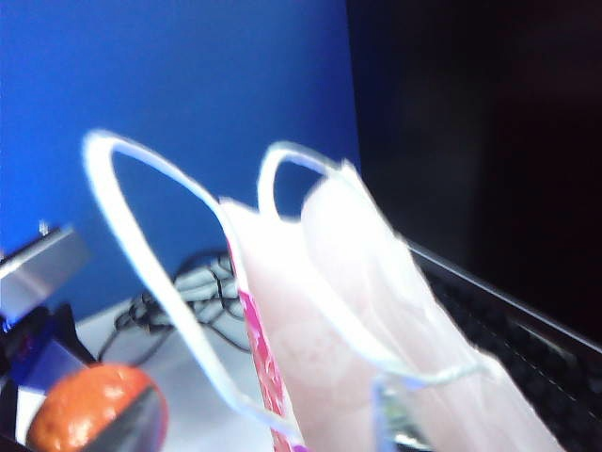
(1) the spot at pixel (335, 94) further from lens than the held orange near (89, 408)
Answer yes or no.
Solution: yes
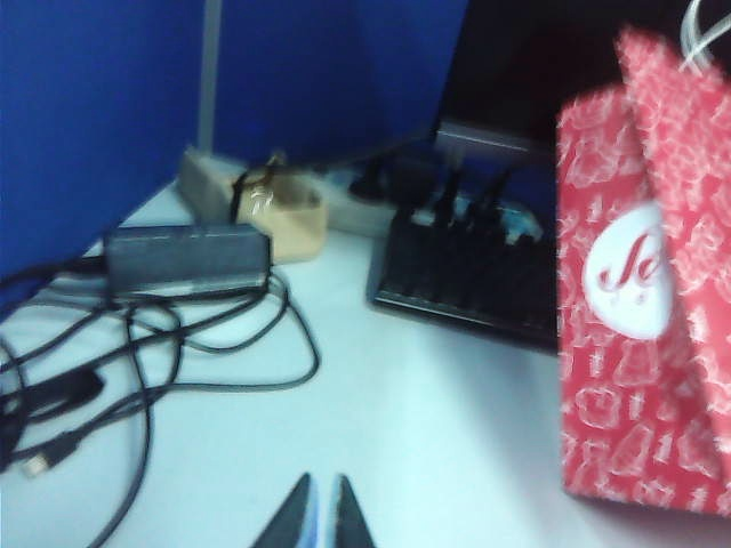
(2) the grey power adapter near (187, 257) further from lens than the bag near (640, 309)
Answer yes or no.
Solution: yes
